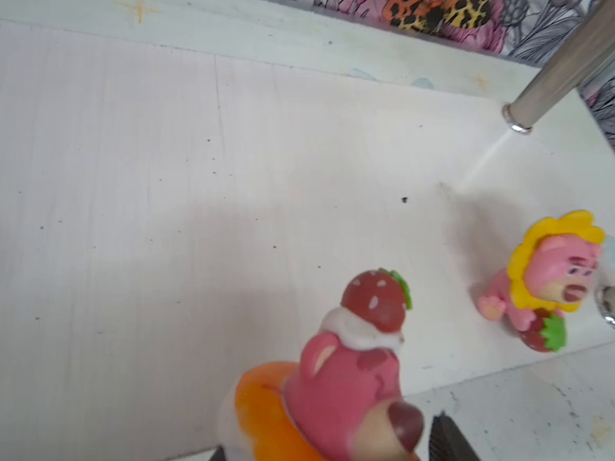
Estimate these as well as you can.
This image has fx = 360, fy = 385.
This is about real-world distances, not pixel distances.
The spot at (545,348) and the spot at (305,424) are 15.7 centimeters apart.
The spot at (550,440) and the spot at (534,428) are 1.5 centimeters apart.
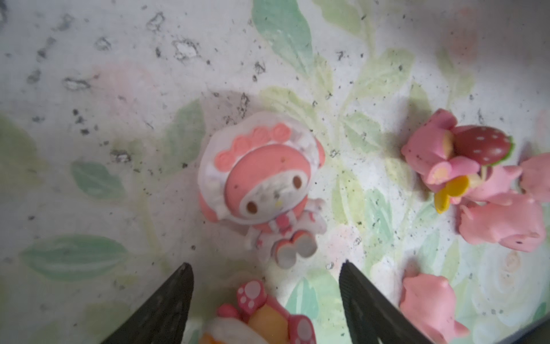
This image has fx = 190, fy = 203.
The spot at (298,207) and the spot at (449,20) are 19.4 centimeters apart.
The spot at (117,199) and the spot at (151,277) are 3.9 centimeters apart.
